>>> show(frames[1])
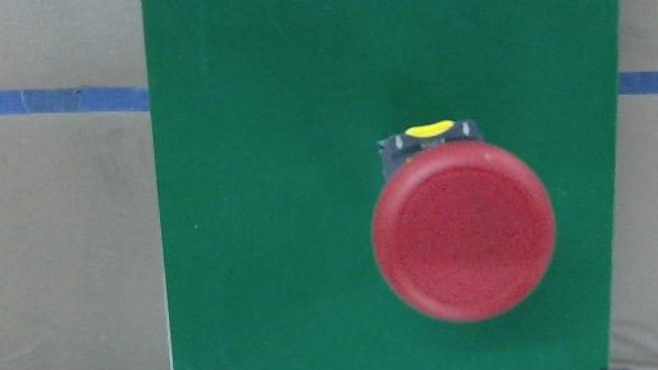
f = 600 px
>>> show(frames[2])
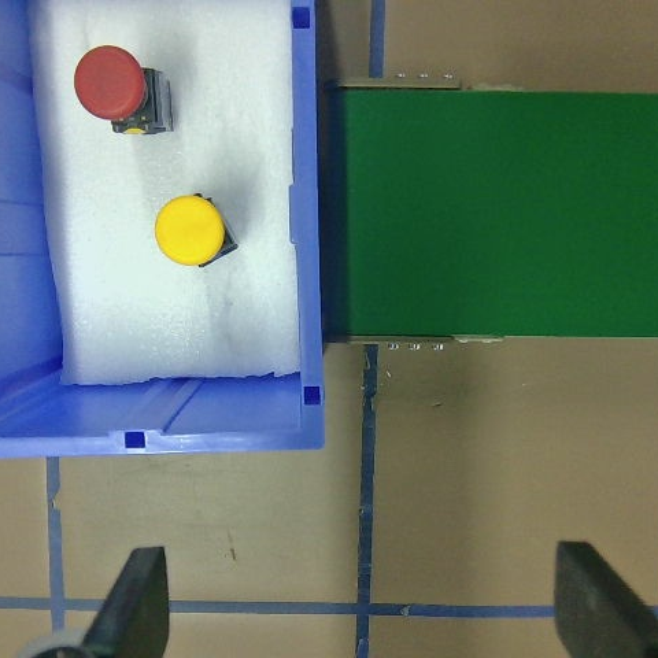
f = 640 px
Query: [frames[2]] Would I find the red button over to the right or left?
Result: left
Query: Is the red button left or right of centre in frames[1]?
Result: right
